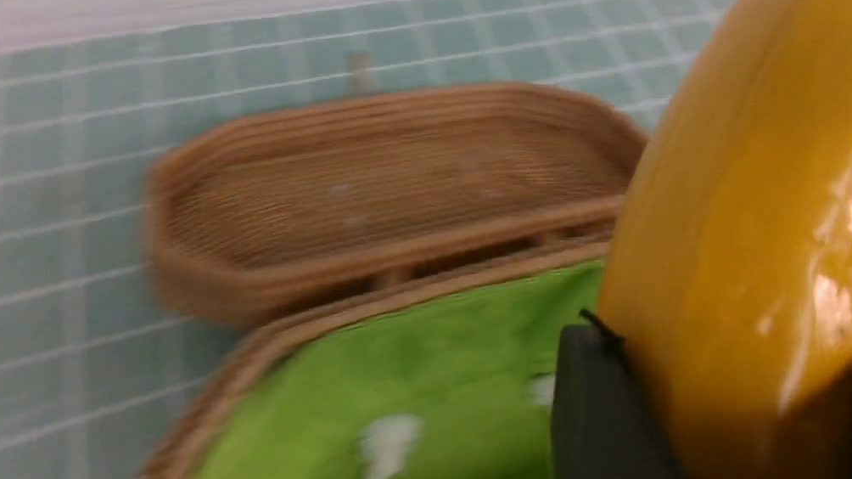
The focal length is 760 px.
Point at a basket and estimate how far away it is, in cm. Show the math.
Location: (326, 200)
Opposite edges: (150, 249), (627, 119)
Size in the image = √((627 - 150)² + (249 - 119)²) = 494 px
Actual size ≈ 29.4 cm
Depth = focal length × actual size / size in the image = 760 × 29.4 / 494 = 45.2 cm
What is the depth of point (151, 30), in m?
0.578
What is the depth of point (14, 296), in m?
0.432
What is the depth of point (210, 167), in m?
0.467
